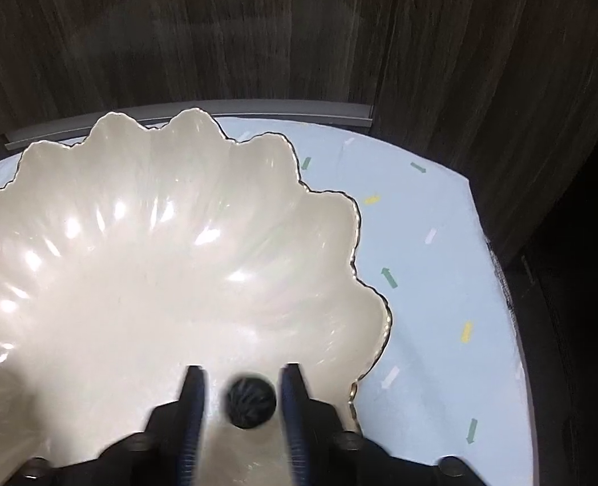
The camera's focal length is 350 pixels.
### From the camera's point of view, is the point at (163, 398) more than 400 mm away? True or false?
False

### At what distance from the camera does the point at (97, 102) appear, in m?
0.411 m or so.

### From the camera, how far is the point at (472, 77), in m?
0.413 m or so.

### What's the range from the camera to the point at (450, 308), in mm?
Estimated at 222 mm.

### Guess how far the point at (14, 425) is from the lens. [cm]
13.9 cm from the camera.

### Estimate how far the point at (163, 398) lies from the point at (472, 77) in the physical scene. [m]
My estimate is 0.516 m.

